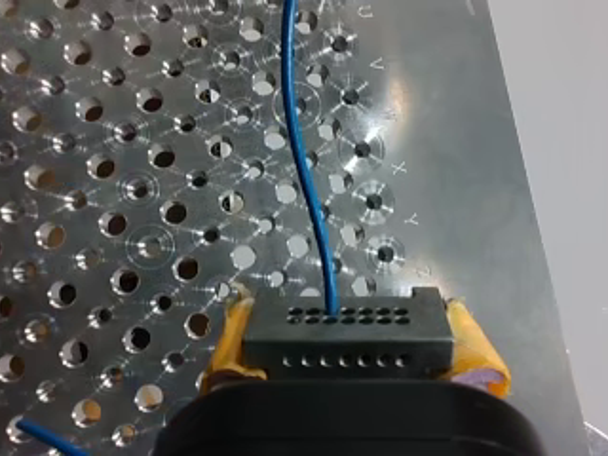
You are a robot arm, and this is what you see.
Which of these is closer to the viewer: the table at pixel x=48, y=190 or the point at x=591, y=23?
the table at pixel x=48, y=190
Determine the distance from the table at pixel x=48, y=190 to the point at x=170, y=219. Report lengths in millimetres.
40 mm
Where along the depth axis is the point at x=559, y=82, counting from the camera in millimetres?
226 mm
